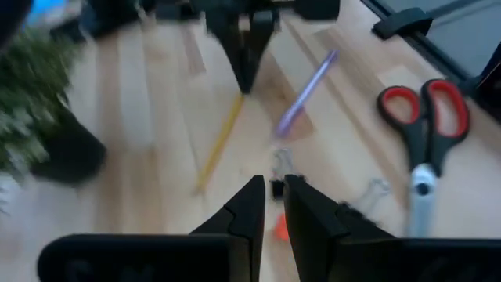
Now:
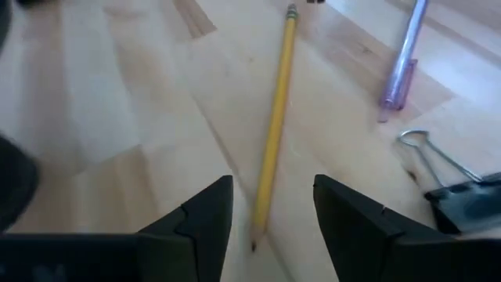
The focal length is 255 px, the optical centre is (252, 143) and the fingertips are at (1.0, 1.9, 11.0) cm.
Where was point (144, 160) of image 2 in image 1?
[155, 151]
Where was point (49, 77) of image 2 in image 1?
[110, 94]
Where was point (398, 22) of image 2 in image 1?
[308, 75]
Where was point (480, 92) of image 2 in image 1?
[329, 130]
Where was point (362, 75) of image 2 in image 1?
[274, 113]
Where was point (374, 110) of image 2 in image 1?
[271, 135]
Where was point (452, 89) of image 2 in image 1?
[316, 126]
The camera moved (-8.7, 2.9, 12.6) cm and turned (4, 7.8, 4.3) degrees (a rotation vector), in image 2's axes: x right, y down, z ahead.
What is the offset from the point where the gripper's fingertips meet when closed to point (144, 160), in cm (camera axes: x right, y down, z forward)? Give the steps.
Match in image 1: (155, 151)
Lens distortion: small
Corrected for the turn = (155, 151) rotated by (-4, -7.8, -4.3) degrees = (114, 179)
Parallax in x = 114 − 144 = -30 px
Pixels from centre = 114 − 252 = -138 px
Depth = (focal length × move right − pixels from centre × move ahead) / parallax = (255 × (-8.7) − (-138) × 12.6) / (-30) = (-2218.5 − (-1738.8)) / (-30) = -479.7 / (-30) = 16.0 cm
Right of the camera = (x − centre x) × depth / focal length = (144 − 252) × 16.0 / 255 = -6.8 cm
Down from the camera = (y − centre y) × depth / focal length = (160 − 143) × 16.0 / 255 = 1.1 cm
From the fingertips = (right, down, depth) − fingertips = (-6.8, 1.1, 16.0) − (1.0, 1.9, 11.0) = (-7.8, -0.8, 5.0) cm
Would closing now pinch that exact spot? no
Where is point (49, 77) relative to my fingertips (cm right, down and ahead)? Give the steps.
Match in image 1: (110, 94)
Lens distortion: small
Corrected for the turn = (110, 94) rotated by (-4, -7.8, -4.3) degrees = (59, 122)
Parallax in y = 122 − 77 = 45 px
Pixels from centre = 122 − 143 = -21 px
Depth = (focal length × move down − pixels from centre × move ahead) / parallax = (255 × 2.9 − (-21) × 12.6) / 45 = (739.5 − (-264.6)) / 45 = 1004.1 / 45 = 22.3 cm
Right of the camera ≈ -18.0 cm
Down from the camera ≈ -5.9 cm
From the fingertips = (right, down, depth) − fingertips = (-18.0, -5.9, 22.3) − (1.0, 1.9, 11.0) = (-19.0, -7.8, 11.3) cm
Would closing now pinch that exact spot? no
